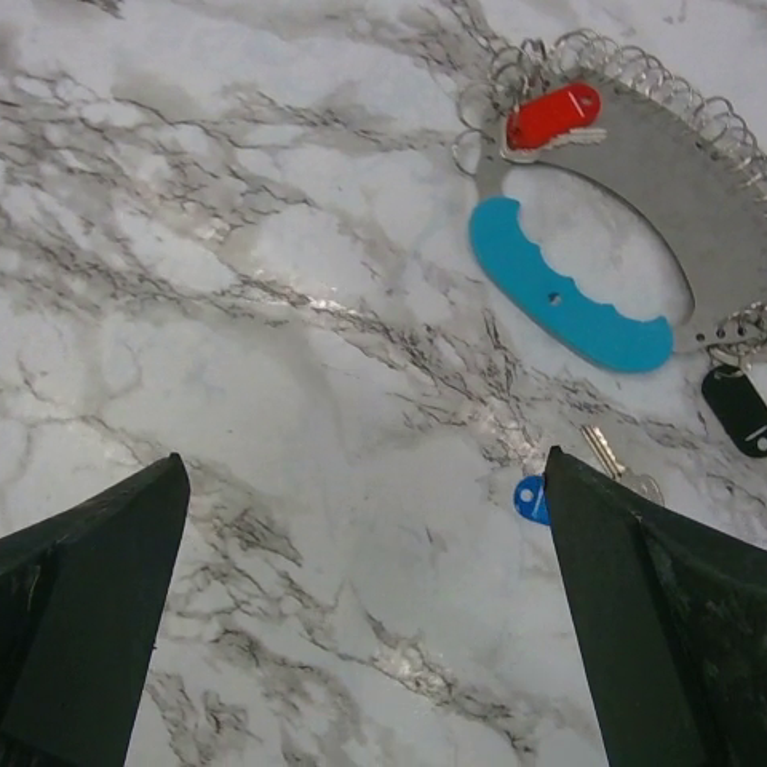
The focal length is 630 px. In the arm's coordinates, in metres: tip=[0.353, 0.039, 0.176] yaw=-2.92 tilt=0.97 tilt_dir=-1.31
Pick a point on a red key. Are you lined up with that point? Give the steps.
Red key: at (571, 107)
Where the gripper would land, going straight down: (398, 460)
Error right in the image ≈ 0.089 m
Error up in the image ≈ 0.173 m
Image right, in the arm's axes = (cos(yaw), sin(yaw)) = (cos(-2.92), sin(-2.92)) = (-0.976, -0.220)
Image up, in the arm's axes = (-sin(yaw), cos(yaw)) = (0.220, -0.976)
Move = error right · image right + error up · image up = 0.089 · (-0.976, -0.220) + 0.173 · (0.220, -0.976) = (-0.049, -0.188) m
Goal = tip + move = (0.353, 0.039) + (-0.049, -0.188) = (0.304, -0.149) m
Distance to move = √((-0.049)² + (-0.188)²) = 0.194 m
Lined up (within 0.02 m)? 0.194 ≥ 0.02, so no
